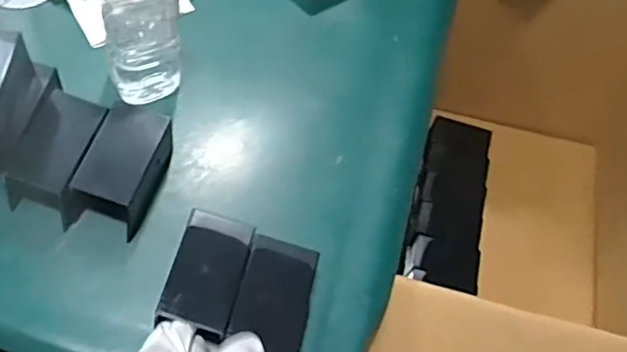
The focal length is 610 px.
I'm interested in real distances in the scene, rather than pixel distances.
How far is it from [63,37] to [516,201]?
780 mm

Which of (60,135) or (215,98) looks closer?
(60,135)

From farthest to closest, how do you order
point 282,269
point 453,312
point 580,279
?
1. point 580,279
2. point 453,312
3. point 282,269

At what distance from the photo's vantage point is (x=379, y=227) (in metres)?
0.587

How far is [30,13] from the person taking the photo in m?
0.642

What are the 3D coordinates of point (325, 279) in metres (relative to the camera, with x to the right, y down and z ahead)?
(0.009, 0.090, 0.534)

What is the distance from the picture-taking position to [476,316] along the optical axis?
60.1cm

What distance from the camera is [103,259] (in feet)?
1.670

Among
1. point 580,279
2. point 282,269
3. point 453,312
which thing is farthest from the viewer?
point 580,279

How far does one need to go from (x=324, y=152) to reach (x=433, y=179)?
0.415 meters

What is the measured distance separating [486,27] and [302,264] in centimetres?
65.4

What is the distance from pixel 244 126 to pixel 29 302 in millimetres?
264

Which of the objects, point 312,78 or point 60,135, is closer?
point 60,135

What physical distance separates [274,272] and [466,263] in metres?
0.517

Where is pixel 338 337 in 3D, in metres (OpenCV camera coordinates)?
(0.020, 0.137, 0.523)

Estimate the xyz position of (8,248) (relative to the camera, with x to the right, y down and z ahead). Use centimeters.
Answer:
(-26.6, 6.4, 49.9)

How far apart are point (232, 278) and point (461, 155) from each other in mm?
622

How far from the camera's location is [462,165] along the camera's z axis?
99.9cm

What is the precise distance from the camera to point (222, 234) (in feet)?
1.579

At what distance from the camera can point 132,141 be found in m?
0.510

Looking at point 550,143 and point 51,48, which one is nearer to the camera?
point 51,48

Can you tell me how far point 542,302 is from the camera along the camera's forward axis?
1041mm

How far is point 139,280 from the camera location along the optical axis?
1.658 feet
